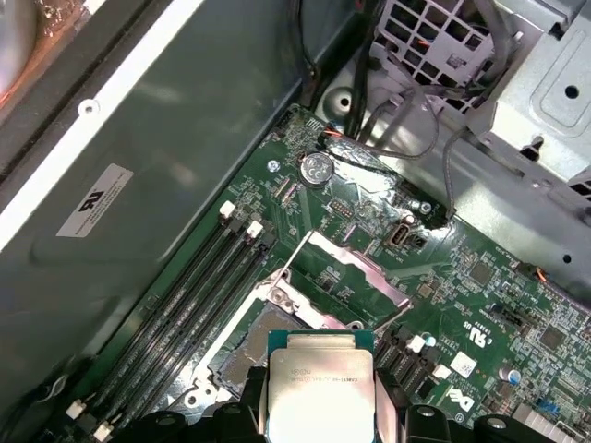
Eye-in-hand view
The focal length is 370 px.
So how far away from us is the green board at (480, 278) in this picture? (in mm) Roughly is fine. Answer in JSON.
Answer: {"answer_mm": 229}
Of the two, the chip at (319, 392) and point (172, 422), which one is farther back? Answer in JSON.
Answer: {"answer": "chip at (319, 392)"}
Depth estimate for point (322, 338), please. (in mm) Roughly is fine. Answer in JSON.
Answer: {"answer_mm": 151}
Tell me the distance from the viewpoint to point (164, 82). (in mm) Roughly is fine. Answer in JSON.
Answer: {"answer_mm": 114}
So how far away from us is point (511, 415) in this picture? (in mm) Roughly is fine. Answer in JSON.
Answer: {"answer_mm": 220}
Could you estimate how far point (190, 53) is from the camera? (in mm) Roughly is fine. Answer in JSON.
Answer: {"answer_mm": 116}
